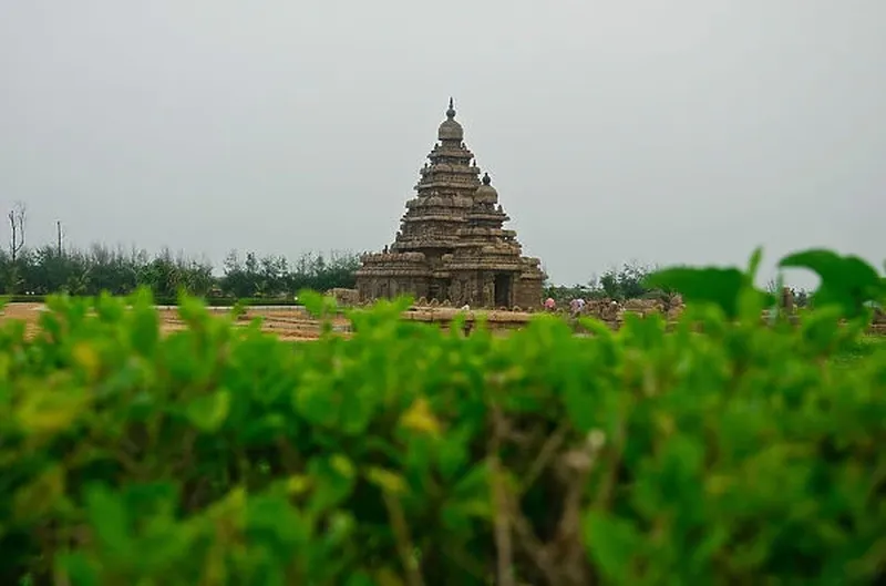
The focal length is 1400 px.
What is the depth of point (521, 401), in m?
0.828
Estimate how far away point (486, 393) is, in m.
0.830
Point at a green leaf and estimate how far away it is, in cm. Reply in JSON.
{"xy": [109, 521], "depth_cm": 79.8}
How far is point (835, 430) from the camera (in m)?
0.816
